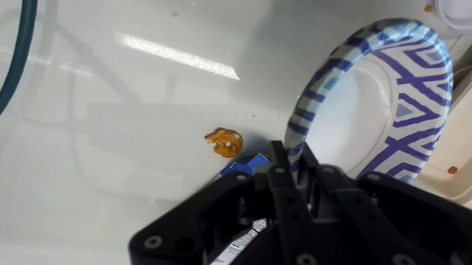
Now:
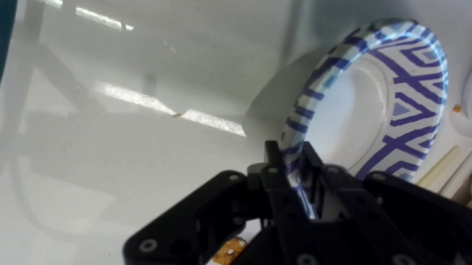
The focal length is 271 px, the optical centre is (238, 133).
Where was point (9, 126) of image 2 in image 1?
[51, 25]
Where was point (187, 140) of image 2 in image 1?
[187, 38]
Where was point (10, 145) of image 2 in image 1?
[53, 42]
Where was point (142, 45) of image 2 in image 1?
out of view
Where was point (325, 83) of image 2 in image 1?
moved
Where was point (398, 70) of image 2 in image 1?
moved
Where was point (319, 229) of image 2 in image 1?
on the gripper
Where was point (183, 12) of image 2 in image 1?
out of view
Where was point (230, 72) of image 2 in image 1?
out of view
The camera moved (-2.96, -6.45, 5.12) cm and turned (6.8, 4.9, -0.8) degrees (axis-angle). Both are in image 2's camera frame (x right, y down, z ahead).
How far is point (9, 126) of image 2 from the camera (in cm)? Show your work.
Same point in image 1: (51, 25)
Lens distortion: small
Without the rotation = (51, 25) rotated by (-6.8, -4.9, 0.8) degrees = (25, 52)
Parallax in y = 52 − 126 = -74 px
Pixels from centre = 52 − 133 = -81 px
Depth = (focal length × move down − pixels from centre × move ahead) ÷ parallax = (271 × (-6.45) − (-81) × 5.12) ÷ (-74) = (-1747.95 − (-414.72)) ÷ (-74) = -1333.23 ÷ (-74) = 18.0 cm
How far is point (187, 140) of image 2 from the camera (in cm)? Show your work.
Same point in image 1: (187, 38)
Lens distortion: small
Without the rotation = (187, 38) rotated by (-6.8, -4.9, 0.8) degrees = (166, 71)
Parallax in y = 71 − 140 = -69 px
Pixels from centre = 71 − 133 = -62 px
Depth = (focal length × move down − pixels from centre × move ahead) ÷ parallax = (271 × (-6.45) − (-62) × 5.12) ÷ (-69) = (-1747.95 − (-317.44)) ÷ (-69) = -1430.51 ÷ (-69) = 20.7 cm
